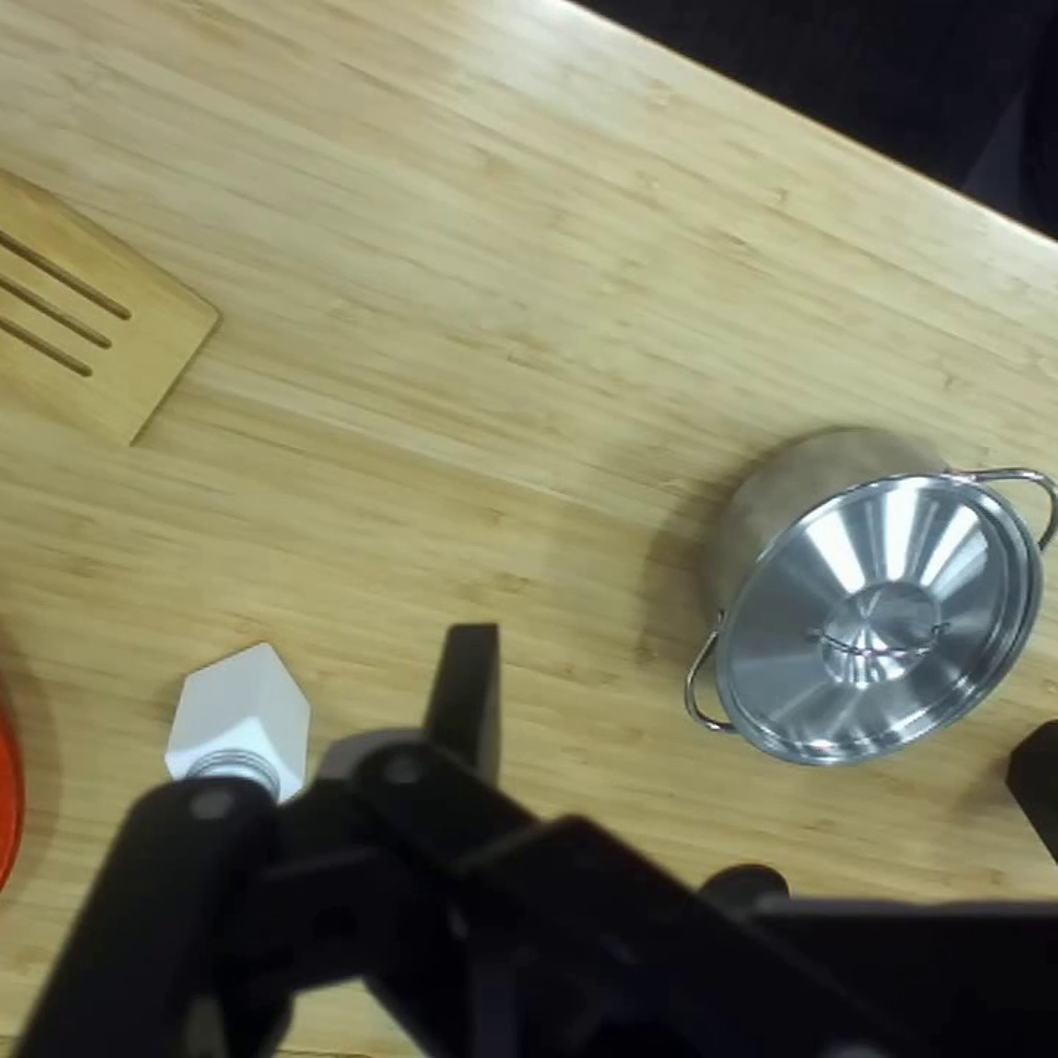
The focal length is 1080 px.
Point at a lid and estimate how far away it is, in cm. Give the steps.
Position in the image: (798, 684)
Opposite edges: (719, 696), (1032, 539)
Span in the image = √((1032 − 719)² + (696 − 539)²) = 350 px
True span ≈ 12.4 cm
Depth = focal length × true span / span in the image = 1080 × 12.4 / 350 = 38.3 cm
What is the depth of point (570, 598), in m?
0.425
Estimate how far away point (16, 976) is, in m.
0.466
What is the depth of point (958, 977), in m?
0.088
